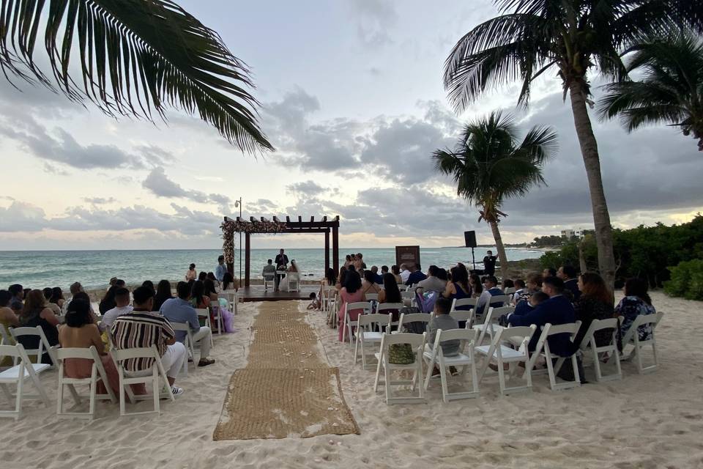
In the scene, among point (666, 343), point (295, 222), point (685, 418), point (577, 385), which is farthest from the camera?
point (295, 222)

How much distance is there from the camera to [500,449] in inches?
117

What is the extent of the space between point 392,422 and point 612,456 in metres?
1.63

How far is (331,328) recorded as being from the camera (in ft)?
26.1

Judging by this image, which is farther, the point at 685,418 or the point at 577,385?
the point at 577,385

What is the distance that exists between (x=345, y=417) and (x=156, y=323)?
6.44 feet

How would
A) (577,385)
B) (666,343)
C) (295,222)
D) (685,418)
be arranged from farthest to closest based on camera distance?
(295,222) > (666,343) > (577,385) > (685,418)

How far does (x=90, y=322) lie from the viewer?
12.6 ft

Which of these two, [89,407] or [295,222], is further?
[295,222]

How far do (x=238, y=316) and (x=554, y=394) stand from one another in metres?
7.65

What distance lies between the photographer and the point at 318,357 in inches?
229

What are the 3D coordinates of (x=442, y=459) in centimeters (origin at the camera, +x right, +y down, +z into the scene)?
(64, 159, 286)

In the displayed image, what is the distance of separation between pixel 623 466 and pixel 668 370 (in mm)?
2789

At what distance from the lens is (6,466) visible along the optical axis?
9.46 feet

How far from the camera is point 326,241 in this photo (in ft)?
52.1

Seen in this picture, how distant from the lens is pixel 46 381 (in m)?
4.73

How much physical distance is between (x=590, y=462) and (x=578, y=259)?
1389 cm

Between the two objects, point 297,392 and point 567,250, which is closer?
point 297,392

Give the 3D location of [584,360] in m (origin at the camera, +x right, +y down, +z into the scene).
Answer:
(2.98, 1.62, 5.18)

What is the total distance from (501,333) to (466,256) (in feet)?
223

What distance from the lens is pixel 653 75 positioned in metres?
11.7

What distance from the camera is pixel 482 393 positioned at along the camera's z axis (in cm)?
412

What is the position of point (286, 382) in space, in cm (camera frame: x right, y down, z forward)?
(-74, 169, 460)
